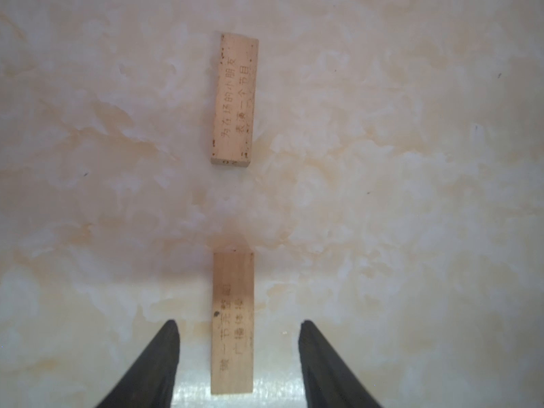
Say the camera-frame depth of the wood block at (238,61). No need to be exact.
6 in
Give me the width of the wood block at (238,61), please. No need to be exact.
1 in
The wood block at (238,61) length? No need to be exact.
3 in
